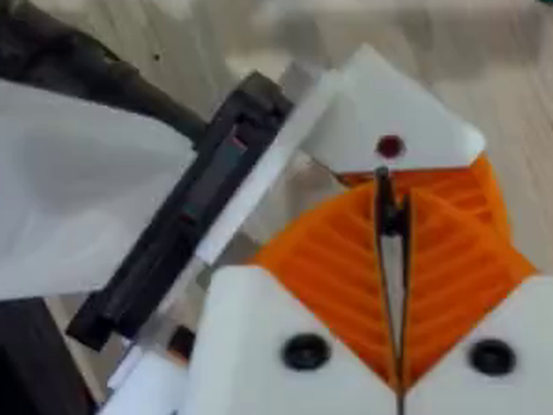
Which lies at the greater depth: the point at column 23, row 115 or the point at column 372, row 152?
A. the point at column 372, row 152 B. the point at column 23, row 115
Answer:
A
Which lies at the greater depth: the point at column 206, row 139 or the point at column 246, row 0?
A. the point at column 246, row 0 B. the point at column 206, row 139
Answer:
A
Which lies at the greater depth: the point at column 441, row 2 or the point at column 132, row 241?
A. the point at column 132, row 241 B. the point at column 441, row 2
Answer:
B
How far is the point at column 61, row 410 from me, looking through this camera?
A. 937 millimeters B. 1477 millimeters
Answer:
B
